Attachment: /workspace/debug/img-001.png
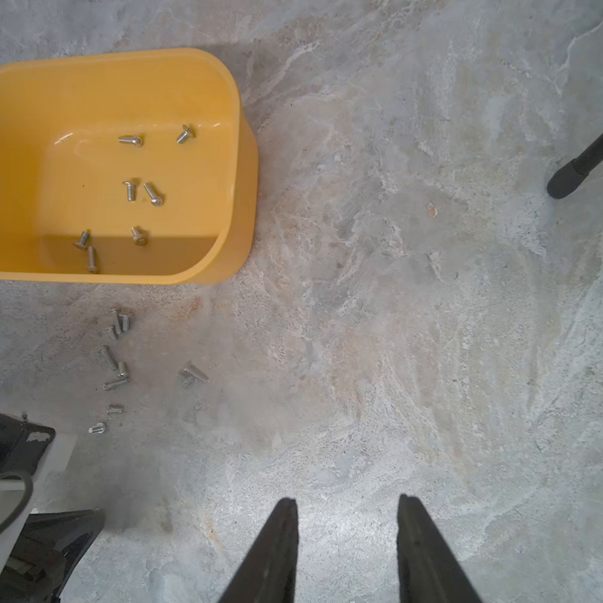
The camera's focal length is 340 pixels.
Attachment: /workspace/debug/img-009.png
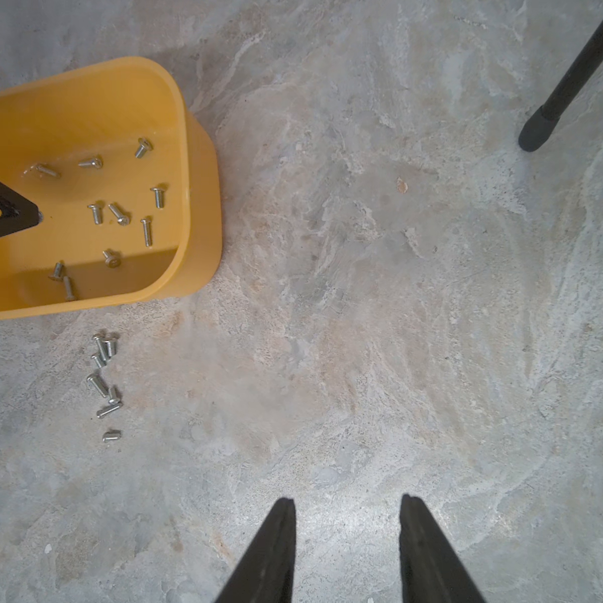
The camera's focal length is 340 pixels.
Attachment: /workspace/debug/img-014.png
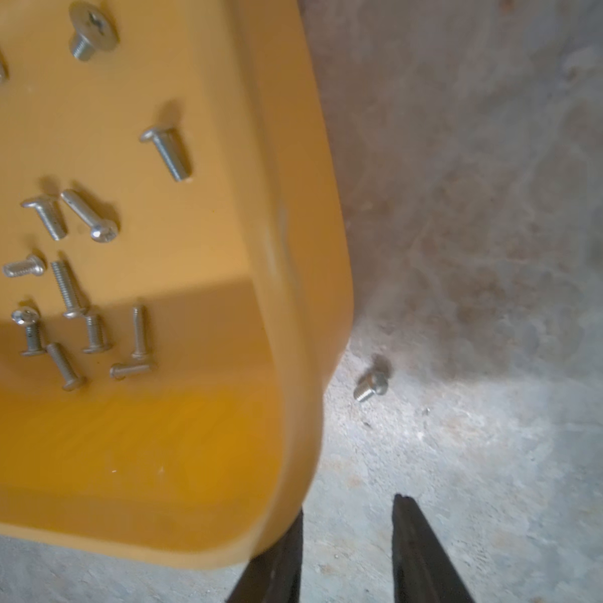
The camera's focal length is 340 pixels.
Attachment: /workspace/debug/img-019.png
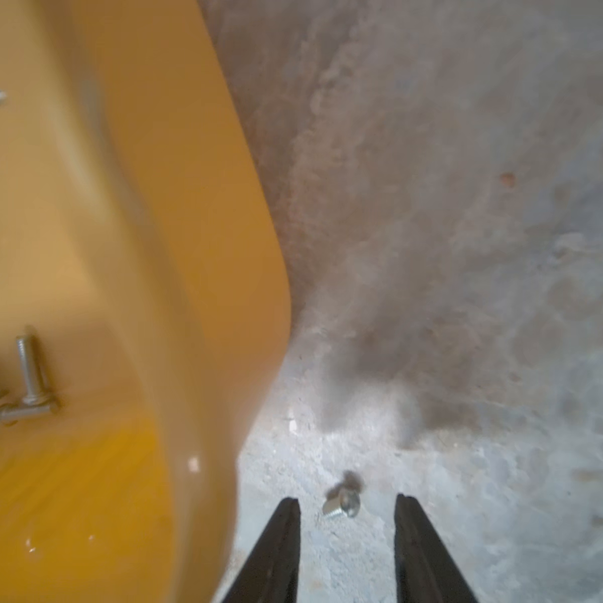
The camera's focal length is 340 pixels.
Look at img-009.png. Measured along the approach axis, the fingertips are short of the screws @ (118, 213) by 10 inches.
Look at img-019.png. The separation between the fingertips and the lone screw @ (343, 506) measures 1 inch.
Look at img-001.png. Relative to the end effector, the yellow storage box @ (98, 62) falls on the left.
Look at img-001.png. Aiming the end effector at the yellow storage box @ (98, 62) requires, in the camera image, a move up.
